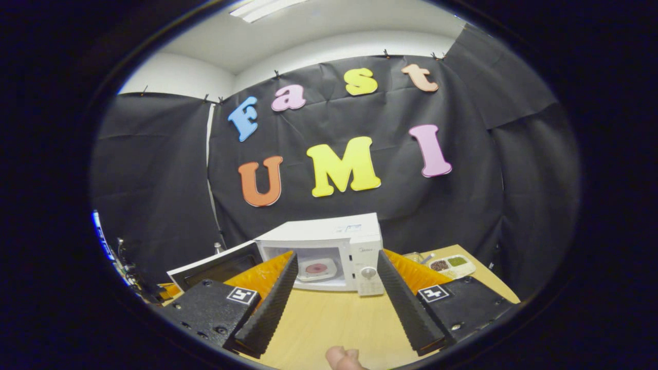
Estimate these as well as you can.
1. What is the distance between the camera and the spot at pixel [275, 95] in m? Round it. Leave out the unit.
0.89
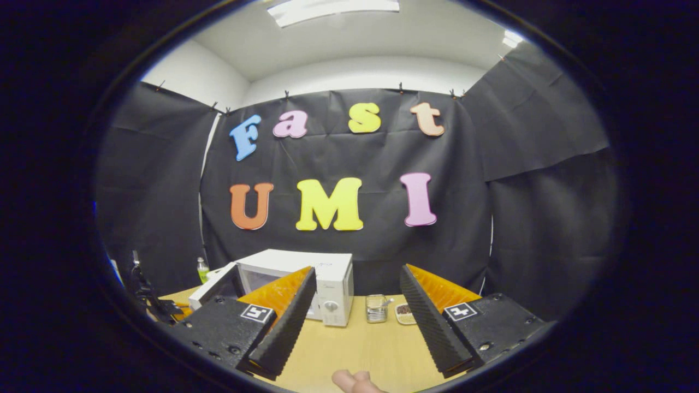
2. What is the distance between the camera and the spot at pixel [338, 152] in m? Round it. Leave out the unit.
0.95
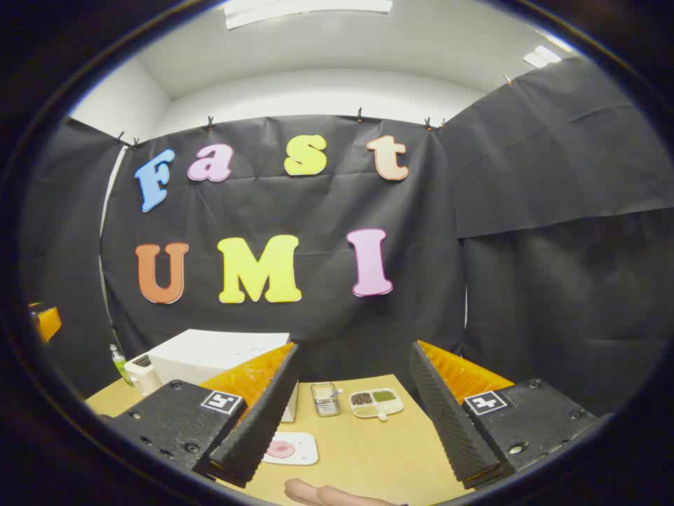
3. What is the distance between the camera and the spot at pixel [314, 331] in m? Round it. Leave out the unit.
0.88
